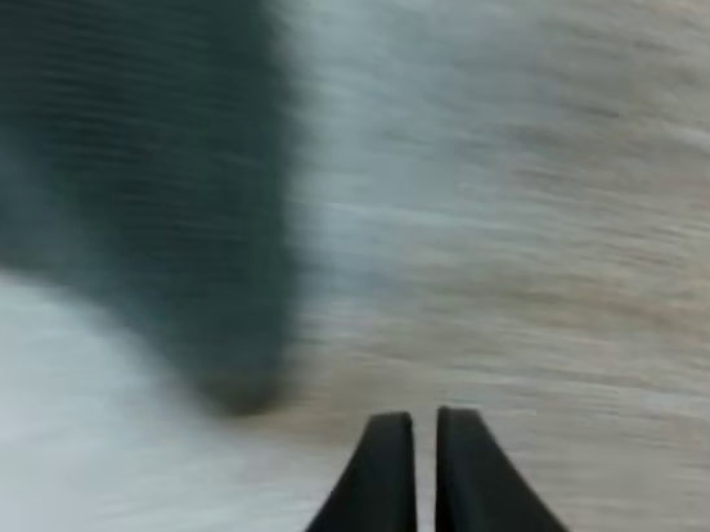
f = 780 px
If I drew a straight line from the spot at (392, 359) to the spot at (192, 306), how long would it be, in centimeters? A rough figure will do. 4 cm or so.
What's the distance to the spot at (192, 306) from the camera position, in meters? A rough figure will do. 0.17 m or so.
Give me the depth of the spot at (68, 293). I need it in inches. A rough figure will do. Maybe 7 in.
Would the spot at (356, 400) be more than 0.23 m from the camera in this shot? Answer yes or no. no
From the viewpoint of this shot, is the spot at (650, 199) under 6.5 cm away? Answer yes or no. no
